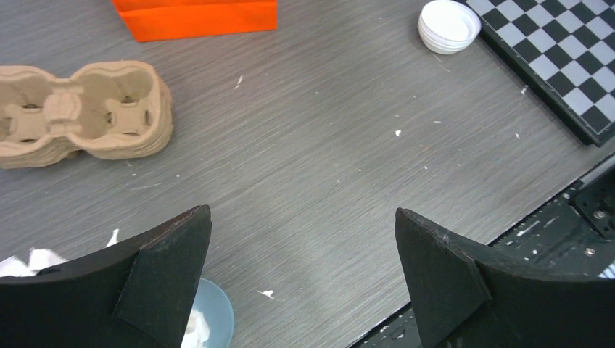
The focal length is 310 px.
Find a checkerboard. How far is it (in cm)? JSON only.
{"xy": [552, 35], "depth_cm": 49.9}
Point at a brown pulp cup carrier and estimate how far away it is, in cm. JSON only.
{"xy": [96, 112], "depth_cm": 36.5}
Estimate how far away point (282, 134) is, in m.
0.436
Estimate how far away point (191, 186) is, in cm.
40.4
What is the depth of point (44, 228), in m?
0.375
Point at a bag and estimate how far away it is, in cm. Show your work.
Pixel: (159, 19)
Edges: (123, 21), (276, 21)
Apparent size = 276 - 123 = 153 px
Real size ~ 21.0 cm
Depth = focal length * real size / apparent size = 310 * 21.0 / 153 = 42.5 cm
